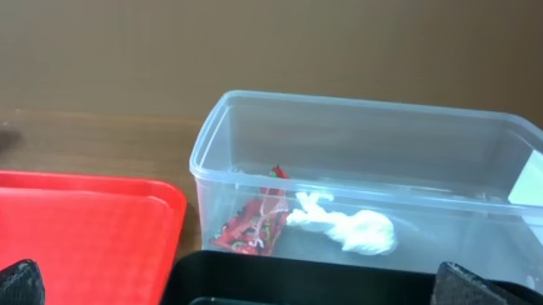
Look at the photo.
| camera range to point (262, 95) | 17.4 inches |
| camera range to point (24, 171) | 16.8 inches |
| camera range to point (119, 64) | 23.1 inches |
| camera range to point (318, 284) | 12.5 inches |
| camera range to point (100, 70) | 23.3 inches |
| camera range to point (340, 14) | 21.7 inches |
